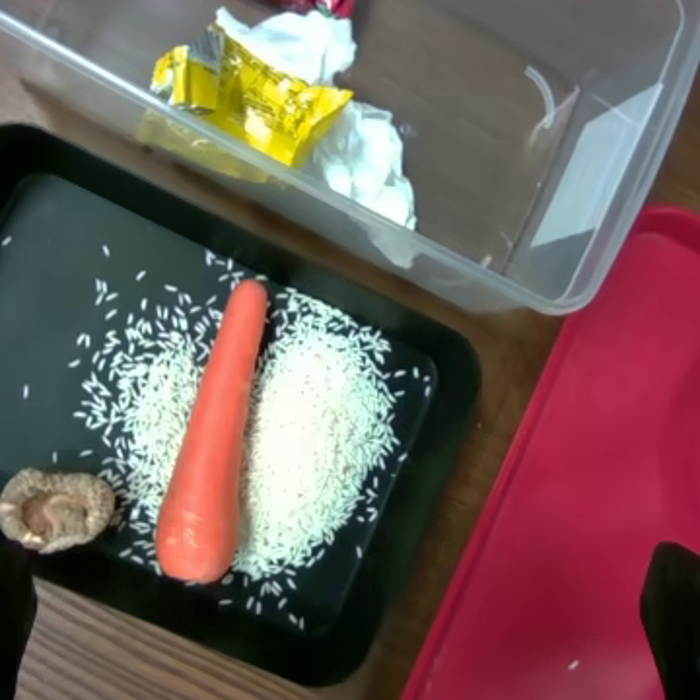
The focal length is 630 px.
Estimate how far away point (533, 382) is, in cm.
36.9
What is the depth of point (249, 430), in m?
0.334
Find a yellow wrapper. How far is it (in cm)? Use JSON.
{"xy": [275, 109], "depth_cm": 29.2}
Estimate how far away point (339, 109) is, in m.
0.285
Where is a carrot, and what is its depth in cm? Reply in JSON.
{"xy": [197, 525], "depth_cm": 29.2}
